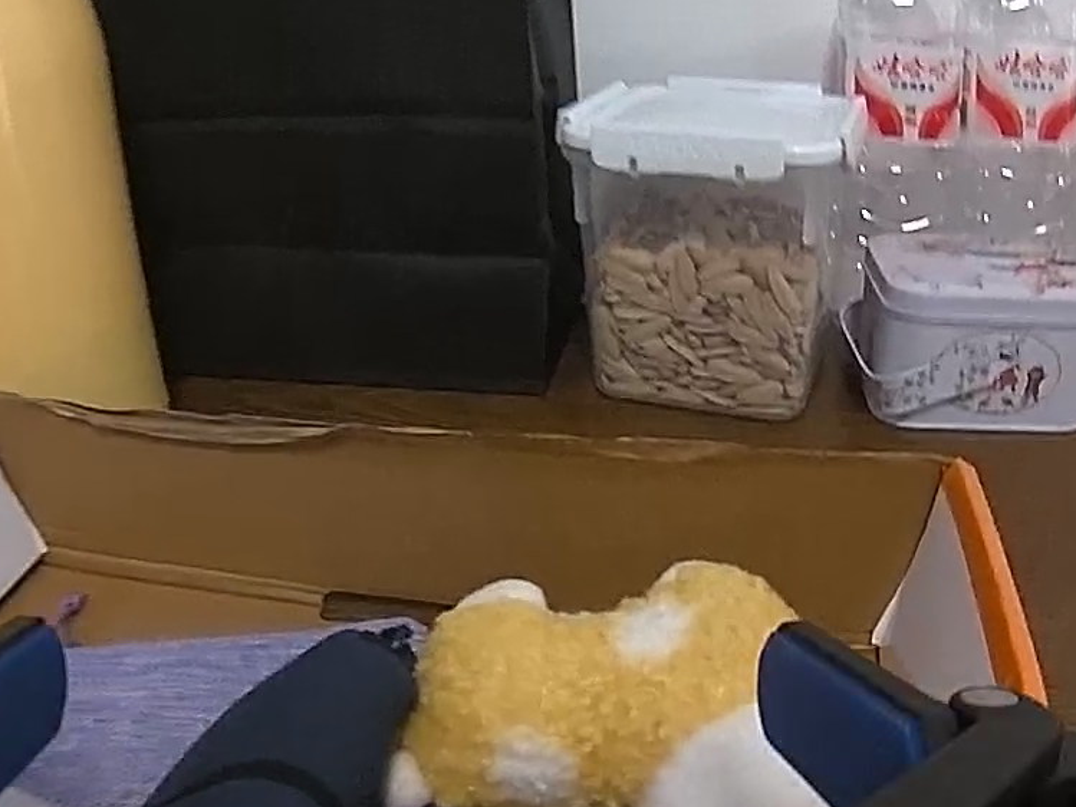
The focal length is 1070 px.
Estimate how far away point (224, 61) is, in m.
0.472
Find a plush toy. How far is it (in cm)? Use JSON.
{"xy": [617, 717], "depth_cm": 23.0}
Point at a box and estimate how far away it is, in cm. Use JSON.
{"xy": [704, 185], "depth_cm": 40.6}
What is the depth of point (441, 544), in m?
0.326
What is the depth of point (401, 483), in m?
0.321
